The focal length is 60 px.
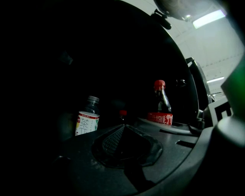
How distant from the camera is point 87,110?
0.466ft

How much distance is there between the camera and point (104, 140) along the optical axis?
0.193 feet

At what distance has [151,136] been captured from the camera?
63 mm

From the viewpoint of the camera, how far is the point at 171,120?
0.090m

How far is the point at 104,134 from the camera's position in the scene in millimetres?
65

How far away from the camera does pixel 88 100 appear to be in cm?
15.4

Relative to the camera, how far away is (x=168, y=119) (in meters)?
0.090

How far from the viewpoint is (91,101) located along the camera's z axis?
15.5 centimetres

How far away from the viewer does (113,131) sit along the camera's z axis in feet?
0.269
